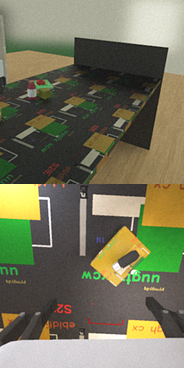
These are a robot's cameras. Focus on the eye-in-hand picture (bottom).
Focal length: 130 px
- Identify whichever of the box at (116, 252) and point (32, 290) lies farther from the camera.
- point (32, 290)
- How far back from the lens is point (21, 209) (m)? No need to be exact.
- 0.25m
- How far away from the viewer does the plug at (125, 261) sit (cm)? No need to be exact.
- 21cm
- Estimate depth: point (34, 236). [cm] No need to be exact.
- 26cm
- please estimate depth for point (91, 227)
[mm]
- 251mm
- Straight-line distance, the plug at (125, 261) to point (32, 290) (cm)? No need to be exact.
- 21cm
